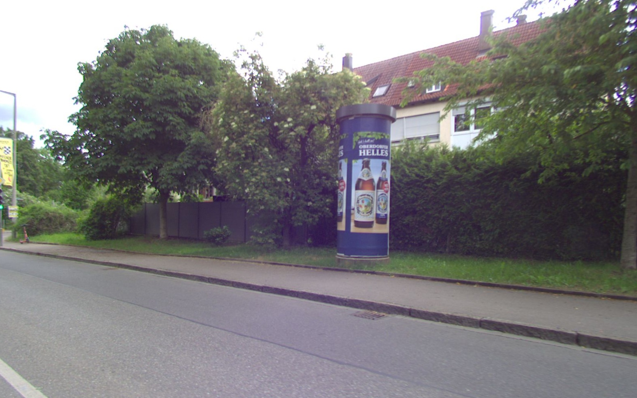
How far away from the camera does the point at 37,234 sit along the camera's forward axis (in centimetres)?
2801

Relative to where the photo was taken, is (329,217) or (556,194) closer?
(556,194)

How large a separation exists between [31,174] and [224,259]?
205 ft

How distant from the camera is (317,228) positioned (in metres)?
15.5

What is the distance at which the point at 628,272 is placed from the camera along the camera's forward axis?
776 cm

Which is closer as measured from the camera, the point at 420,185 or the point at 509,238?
the point at 509,238

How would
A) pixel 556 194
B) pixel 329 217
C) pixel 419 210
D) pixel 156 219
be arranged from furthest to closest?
pixel 156 219 → pixel 329 217 → pixel 419 210 → pixel 556 194

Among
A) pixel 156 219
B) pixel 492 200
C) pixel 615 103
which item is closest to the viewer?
pixel 615 103

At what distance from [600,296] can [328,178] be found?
8654 millimetres

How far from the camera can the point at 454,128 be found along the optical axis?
19.9m

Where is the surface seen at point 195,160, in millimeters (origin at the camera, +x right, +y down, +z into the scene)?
(-5089, -1531, 16649)

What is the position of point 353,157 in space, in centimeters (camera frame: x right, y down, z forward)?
(90, -104, 1050)

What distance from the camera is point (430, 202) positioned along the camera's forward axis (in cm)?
1257

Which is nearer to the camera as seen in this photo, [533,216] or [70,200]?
[533,216]

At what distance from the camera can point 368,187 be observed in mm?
10357

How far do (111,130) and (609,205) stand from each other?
16.7 metres

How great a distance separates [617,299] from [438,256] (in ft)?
18.2

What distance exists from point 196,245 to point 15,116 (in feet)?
73.5

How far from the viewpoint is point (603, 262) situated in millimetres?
10111

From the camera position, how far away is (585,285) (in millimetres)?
7496

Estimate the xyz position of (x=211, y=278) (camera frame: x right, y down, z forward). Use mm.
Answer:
(-2593, 1880, 9670)

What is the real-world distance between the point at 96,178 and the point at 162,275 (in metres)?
9.12

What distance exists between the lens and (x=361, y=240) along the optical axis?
1032cm
